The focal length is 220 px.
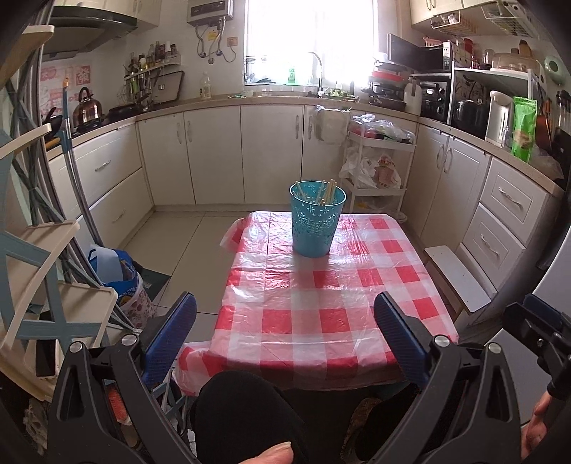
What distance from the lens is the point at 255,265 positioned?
0.52 metres

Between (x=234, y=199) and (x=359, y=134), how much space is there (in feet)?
3.01

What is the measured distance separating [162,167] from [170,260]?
67.5 centimetres

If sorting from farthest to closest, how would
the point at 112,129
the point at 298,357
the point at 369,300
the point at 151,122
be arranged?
the point at 151,122 > the point at 112,129 > the point at 369,300 > the point at 298,357

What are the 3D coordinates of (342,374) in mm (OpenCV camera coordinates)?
(101, 247, 315)

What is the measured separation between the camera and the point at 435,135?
3.113ft

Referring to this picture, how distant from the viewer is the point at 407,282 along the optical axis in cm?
47.2

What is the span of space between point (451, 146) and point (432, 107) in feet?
1.66

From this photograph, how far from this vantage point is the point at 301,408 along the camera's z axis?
545 millimetres

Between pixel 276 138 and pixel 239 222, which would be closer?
pixel 239 222

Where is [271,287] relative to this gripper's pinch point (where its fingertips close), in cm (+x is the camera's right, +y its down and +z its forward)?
(-2.7, 8.4, 33.4)

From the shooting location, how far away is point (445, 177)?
0.92m

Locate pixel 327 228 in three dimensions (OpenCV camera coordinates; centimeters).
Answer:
(9.8, -0.9, 49.5)

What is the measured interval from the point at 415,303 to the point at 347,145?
3.188ft

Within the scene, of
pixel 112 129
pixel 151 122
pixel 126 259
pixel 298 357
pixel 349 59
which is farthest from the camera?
pixel 349 59

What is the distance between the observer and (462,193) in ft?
2.60

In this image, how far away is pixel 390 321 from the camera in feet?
0.30

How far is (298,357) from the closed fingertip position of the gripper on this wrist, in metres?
0.27

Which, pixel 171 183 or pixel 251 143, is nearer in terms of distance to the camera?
pixel 251 143

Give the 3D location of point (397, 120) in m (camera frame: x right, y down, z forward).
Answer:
(0.704, -0.697, 1.110)

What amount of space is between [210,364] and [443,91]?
173.4 centimetres

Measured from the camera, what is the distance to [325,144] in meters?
1.25

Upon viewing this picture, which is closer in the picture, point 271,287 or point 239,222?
point 271,287

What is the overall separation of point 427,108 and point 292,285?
1.55 meters

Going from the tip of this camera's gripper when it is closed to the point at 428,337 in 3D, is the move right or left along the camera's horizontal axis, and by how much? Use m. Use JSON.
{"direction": "right", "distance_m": 0.059}

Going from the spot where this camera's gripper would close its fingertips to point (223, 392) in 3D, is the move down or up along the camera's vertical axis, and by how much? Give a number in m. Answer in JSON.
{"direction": "down", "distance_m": 0.173}

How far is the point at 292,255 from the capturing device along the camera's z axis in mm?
559
